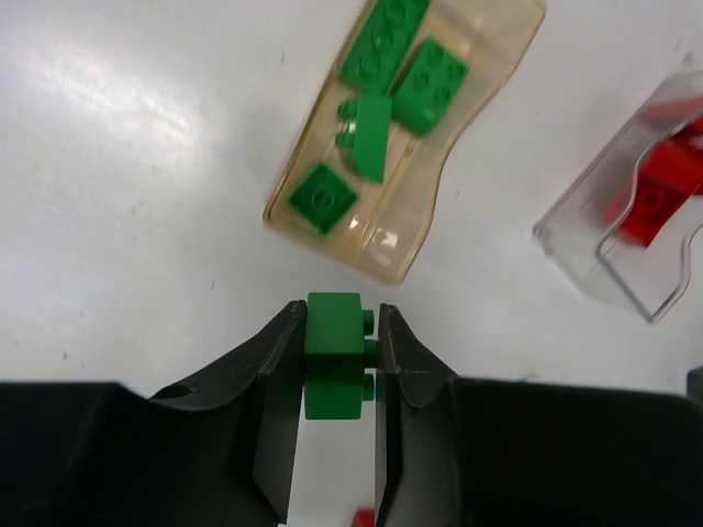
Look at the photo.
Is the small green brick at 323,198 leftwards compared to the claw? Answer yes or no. yes
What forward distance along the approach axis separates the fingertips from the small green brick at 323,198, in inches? 4.2 inches in the pointing direction.
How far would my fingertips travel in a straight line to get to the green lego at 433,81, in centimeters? It measures 16.6 centimeters.
